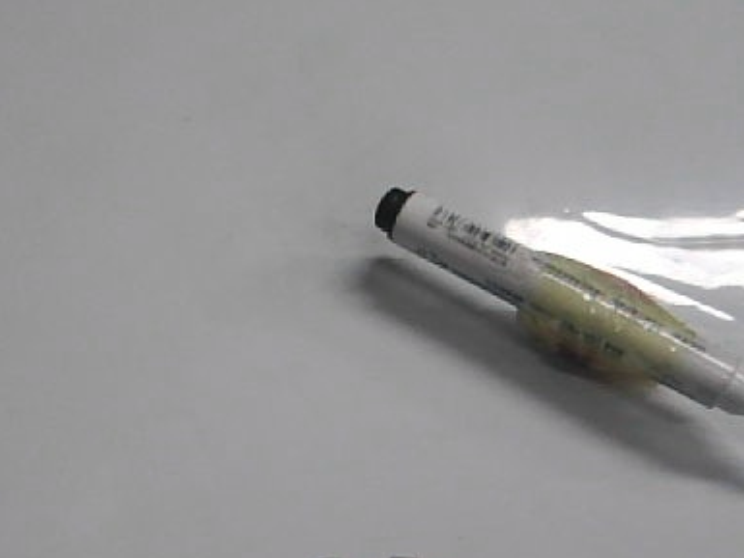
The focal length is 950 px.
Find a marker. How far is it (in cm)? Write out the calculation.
Location: (578, 307)
Edges: (578, 365), (619, 278)
Span in the image = sqrt((619 - 578)^2 + (365 - 278)^2) = 96 px
True span ≈ 2.7 cm
Distance from the camera = focal length * true span / span in the image = 950 * 2.7 / 96 = 26.7 cm
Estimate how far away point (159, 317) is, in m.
0.28
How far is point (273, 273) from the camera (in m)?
0.29
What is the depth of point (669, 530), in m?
0.26
